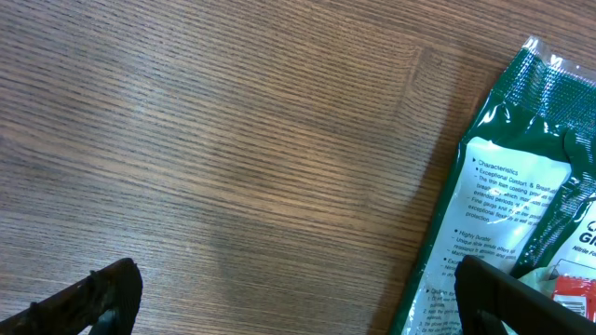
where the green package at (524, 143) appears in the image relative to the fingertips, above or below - above
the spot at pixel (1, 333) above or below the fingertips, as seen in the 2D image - below
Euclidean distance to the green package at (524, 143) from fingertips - 12.8 cm
